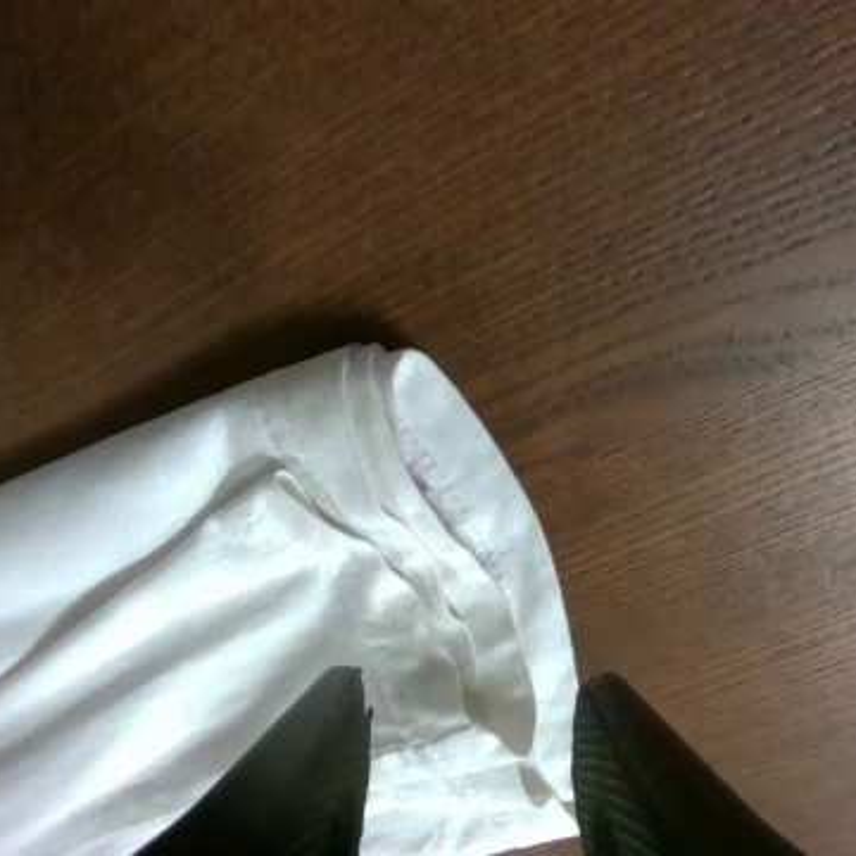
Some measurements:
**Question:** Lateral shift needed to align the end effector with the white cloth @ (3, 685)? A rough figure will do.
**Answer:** Left by 12 cm

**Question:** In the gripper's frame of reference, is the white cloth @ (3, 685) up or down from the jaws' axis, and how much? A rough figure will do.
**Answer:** Down by 7 cm

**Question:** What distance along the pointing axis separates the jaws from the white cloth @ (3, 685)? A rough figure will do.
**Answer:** Approx. 7 cm

